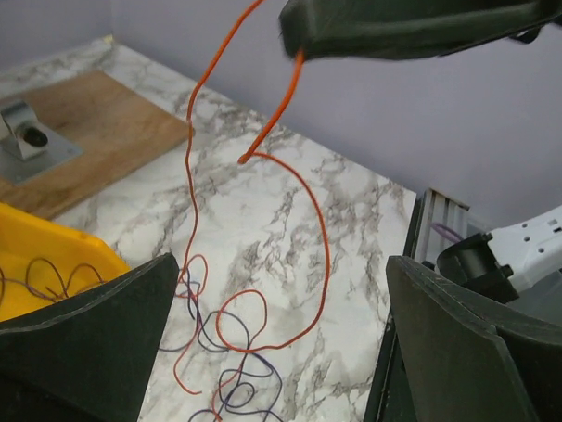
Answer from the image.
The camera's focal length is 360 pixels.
Straight-line distance, gripper fingertips to the yellow bin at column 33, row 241? (in millimetres)
325 millimeters.
